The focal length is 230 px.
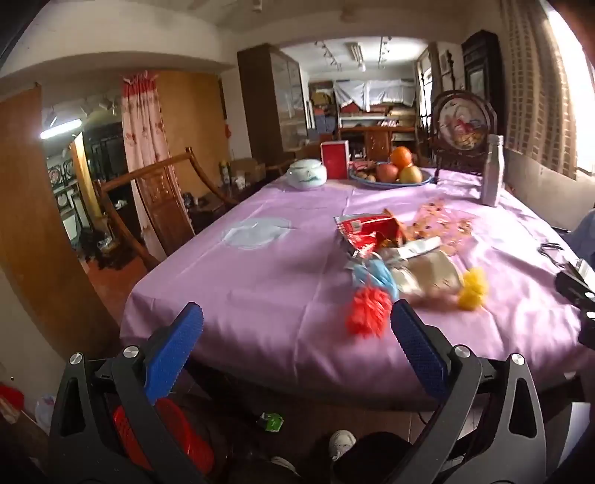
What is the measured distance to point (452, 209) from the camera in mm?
499

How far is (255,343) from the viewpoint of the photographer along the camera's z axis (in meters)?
0.246

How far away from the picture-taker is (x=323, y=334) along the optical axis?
24.3 centimetres

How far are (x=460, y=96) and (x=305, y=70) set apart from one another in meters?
4.098

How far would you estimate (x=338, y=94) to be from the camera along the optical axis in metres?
4.386

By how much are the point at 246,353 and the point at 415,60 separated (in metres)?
4.999

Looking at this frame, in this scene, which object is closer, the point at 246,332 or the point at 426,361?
the point at 426,361

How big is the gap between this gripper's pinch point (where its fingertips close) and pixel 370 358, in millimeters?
133

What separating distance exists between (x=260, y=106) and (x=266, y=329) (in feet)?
8.613

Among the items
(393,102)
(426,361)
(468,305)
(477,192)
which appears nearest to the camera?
(426,361)

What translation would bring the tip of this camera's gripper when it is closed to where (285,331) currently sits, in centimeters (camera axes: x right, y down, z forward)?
(-1.6, 7.6, 12.8)

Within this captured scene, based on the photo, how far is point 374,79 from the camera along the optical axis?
4005 mm

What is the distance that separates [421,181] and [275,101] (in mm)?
2266

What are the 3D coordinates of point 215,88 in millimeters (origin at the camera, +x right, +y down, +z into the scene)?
(-1024, -1861, 2274)

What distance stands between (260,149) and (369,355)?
2.651 metres

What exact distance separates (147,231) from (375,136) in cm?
187.3

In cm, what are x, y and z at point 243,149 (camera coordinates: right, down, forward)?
(-67.0, -108.1, 258.1)

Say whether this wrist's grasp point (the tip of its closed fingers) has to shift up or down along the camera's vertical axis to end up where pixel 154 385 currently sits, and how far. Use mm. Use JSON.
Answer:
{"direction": "down", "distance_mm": 18}

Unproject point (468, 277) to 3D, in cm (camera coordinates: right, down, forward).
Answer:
(21.3, 5.0, 22.5)

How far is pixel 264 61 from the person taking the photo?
2.031 metres

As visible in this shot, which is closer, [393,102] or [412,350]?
[412,350]

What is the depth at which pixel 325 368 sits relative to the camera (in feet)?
0.668

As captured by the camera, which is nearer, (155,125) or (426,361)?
(426,361)

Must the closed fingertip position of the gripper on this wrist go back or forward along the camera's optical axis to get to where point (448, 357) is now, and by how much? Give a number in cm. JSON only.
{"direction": "back", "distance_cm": 6.7}

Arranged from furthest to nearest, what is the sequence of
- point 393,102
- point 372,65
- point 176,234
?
point 393,102, point 372,65, point 176,234

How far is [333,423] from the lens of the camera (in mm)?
681

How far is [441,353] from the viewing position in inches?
2.60
